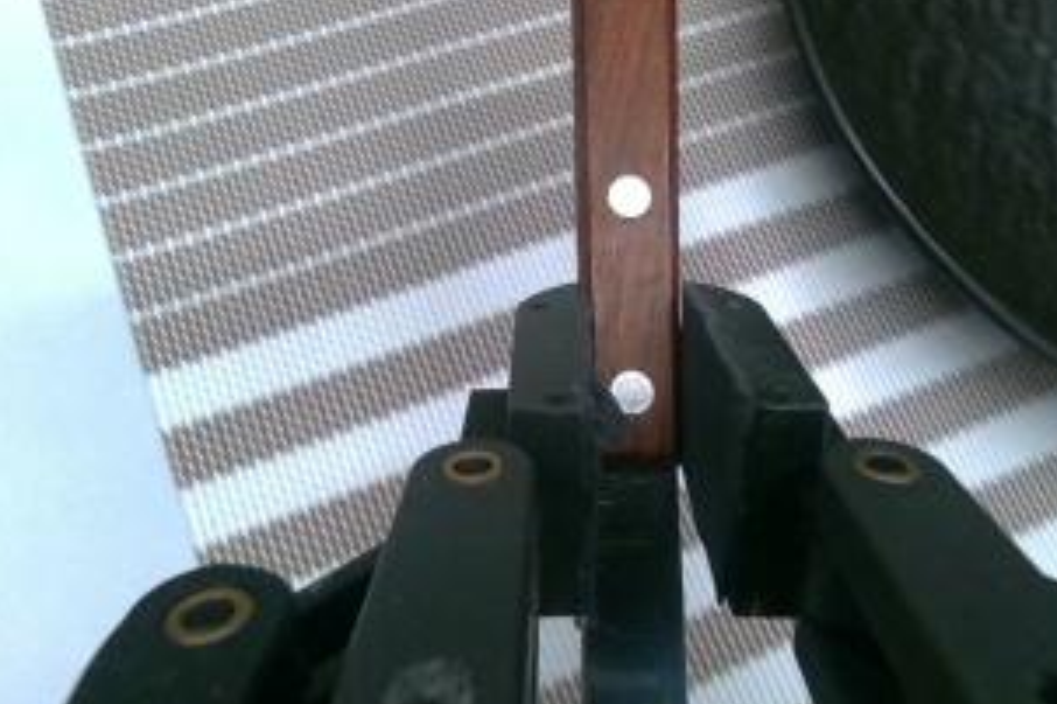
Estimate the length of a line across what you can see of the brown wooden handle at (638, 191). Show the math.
True span ≈ 1.3 cm
Opposite edges: (580, 193), (678, 191)
Span in the image = √((678 - 580)² + (193 - 191)²) = 98 px
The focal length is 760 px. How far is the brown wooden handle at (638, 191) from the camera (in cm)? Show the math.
Distance from the camera = focal length · true span / span in the image = 760 · 1.3 / 98 = 10.1 cm
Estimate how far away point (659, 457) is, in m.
0.096
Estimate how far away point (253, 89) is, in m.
0.162
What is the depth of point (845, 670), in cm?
7.0
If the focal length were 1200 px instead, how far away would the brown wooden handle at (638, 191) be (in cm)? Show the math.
Distance from the camera = focal length · true span / span in the image = 1200 · 1.3 / 98 = 15.9 cm
